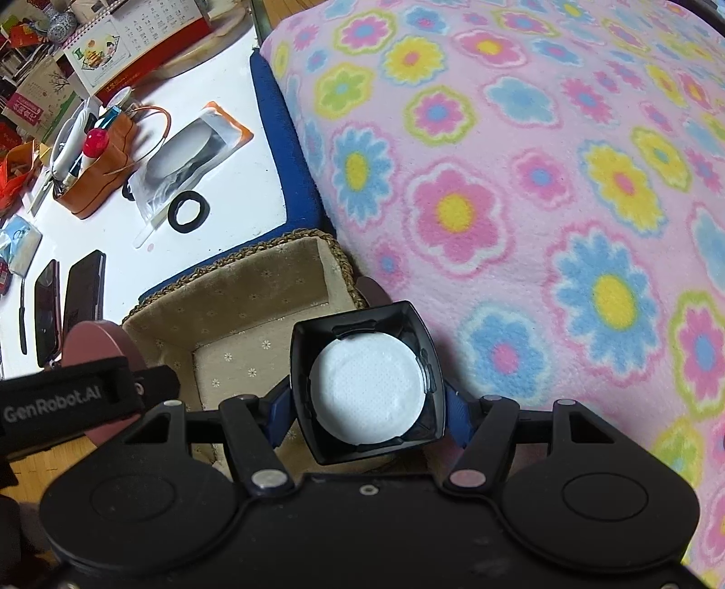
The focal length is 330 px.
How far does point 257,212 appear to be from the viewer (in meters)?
0.32

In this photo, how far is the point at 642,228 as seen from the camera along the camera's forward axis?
151 mm

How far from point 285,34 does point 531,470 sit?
1.569 feet

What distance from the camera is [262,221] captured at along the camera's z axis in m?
0.31

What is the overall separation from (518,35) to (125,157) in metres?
0.52

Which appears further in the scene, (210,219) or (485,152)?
(210,219)

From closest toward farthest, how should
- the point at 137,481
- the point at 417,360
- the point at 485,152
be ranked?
the point at 137,481
the point at 417,360
the point at 485,152

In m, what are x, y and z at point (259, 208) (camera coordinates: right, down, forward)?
(-0.110, -0.090, 0.316)

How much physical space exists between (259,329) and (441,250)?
21.9 centimetres

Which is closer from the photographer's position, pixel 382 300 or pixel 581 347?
pixel 581 347

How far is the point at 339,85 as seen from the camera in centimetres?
25.6

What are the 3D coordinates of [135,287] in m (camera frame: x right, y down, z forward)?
(-0.265, -0.013, 0.315)

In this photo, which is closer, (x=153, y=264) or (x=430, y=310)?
(x=430, y=310)

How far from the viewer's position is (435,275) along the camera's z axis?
19.2 centimetres

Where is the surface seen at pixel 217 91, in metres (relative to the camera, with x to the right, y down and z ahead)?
(-0.230, -0.311, 0.401)

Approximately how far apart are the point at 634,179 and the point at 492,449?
20.4cm

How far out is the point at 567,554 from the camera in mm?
33

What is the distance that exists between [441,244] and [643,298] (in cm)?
12.5

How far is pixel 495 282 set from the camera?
6.87 inches

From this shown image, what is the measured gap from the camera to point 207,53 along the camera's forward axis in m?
0.44

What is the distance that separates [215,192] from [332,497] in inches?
14.18

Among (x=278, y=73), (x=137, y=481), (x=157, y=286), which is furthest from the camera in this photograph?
(x=278, y=73)

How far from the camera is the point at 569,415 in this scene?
0.08m
